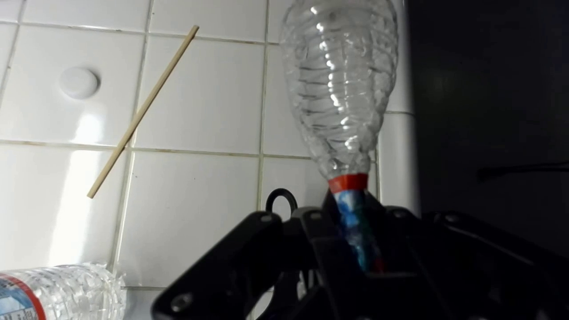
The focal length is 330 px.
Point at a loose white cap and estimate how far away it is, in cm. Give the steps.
Position in the image: (79, 83)
Opposite edges: (78, 99), (80, 67)
Size in pixels = √((80 − 78)² + (99 − 67)²) = 32 px
Actual size ≈ 3.0 cm
Depth = focal length × actual size ÷ size in pixels = 330 × 3.0 ÷ 32 = 30.9 cm
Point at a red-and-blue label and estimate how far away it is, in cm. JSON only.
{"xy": [351, 204], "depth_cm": 13.3}
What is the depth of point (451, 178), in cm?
123.1
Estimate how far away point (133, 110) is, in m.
0.295
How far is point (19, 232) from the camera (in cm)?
26.2
